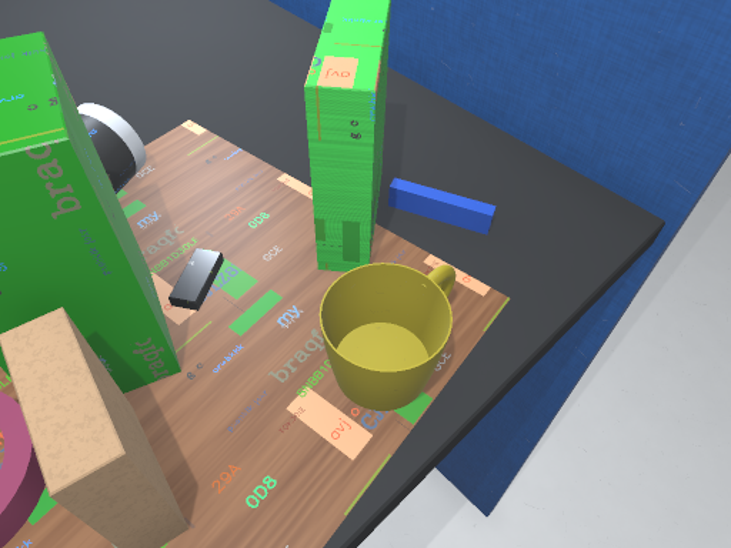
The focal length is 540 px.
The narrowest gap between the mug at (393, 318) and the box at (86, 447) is 0.11 meters.
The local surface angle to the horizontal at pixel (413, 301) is 84 degrees.
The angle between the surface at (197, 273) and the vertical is 90 degrees.
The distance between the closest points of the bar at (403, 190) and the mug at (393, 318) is 0.09 meters.
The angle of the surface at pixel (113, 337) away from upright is 0 degrees.
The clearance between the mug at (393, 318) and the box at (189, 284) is 0.11 meters.
